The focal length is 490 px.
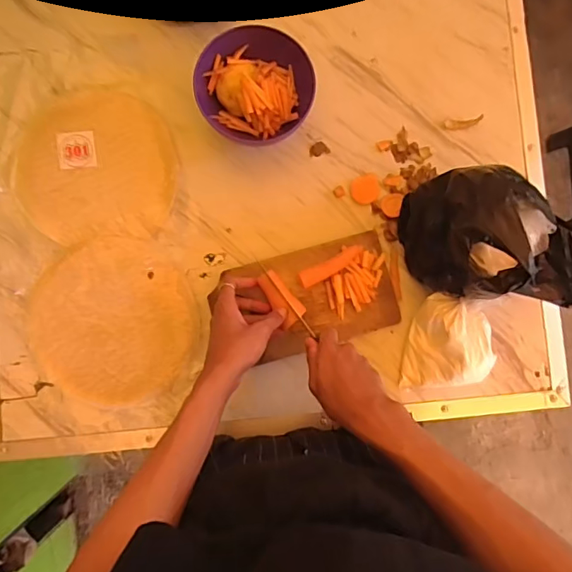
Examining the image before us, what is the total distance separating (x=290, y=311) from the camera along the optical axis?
24.35 inches

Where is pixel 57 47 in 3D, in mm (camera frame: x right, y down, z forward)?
(-318, -332, 679)

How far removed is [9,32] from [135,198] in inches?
11.60

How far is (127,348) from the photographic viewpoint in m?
0.652

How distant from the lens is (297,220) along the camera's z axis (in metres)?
0.681

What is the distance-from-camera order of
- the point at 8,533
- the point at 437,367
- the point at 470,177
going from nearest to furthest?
the point at 470,177 → the point at 437,367 → the point at 8,533

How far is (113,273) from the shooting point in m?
0.650

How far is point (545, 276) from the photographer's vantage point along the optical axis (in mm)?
642

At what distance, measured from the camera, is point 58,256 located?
2.138 ft

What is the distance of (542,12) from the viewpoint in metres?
1.548

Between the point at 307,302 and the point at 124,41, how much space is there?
44.6 centimetres

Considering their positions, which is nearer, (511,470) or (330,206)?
(330,206)

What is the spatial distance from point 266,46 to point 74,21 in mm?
277

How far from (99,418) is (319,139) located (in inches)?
19.12

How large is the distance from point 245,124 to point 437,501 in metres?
0.506

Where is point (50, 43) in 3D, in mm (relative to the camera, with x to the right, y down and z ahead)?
(-328, -339, 679)

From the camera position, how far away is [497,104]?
70.1cm

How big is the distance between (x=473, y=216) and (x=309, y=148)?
263 millimetres

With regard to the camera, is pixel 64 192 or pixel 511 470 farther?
pixel 511 470

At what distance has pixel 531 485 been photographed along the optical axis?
4.585ft

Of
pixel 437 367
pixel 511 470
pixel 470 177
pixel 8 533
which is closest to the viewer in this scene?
pixel 470 177

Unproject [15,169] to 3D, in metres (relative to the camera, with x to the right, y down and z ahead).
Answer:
(-0.367, -0.158, 0.660)

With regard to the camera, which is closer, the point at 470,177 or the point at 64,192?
the point at 470,177
